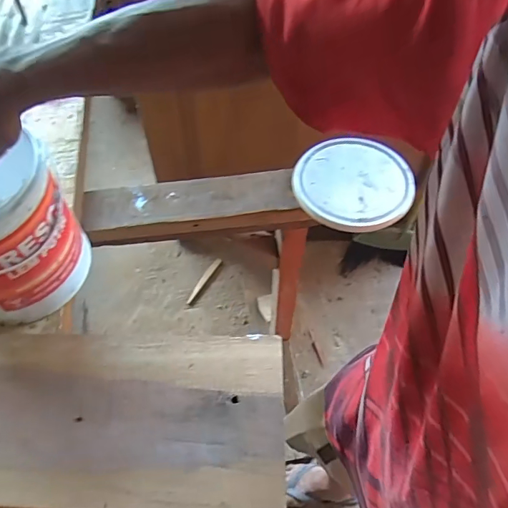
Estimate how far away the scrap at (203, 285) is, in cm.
154.7
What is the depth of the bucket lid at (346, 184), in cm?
67.8
